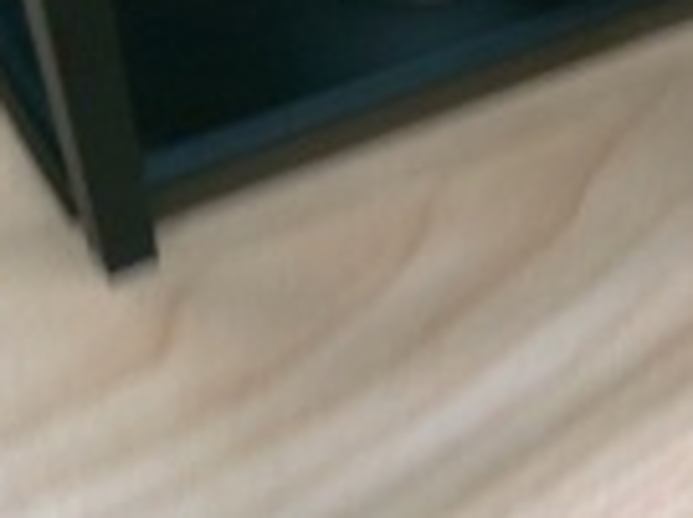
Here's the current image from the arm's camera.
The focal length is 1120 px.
The distance between the camera and point (x=84, y=43) comes out to 17.6 centimeters.
The distance between the lens and point (x=546, y=74) is 24.4 centimeters.
The 3D distance between point (x=546, y=202) and point (x=233, y=202) comes to 6.0 centimeters.
The range from the camera to point (x=454, y=428) is 17.8 centimeters.
The camera is separated from point (x=474, y=269) by 20.2 centimeters.
Point (x=233, y=202) is at a depth of 21.3 centimeters.
The camera sees point (x=89, y=202) at a depth of 19.1 centimeters.
The distance from the camera to point (x=546, y=202) is 21.6 centimeters.
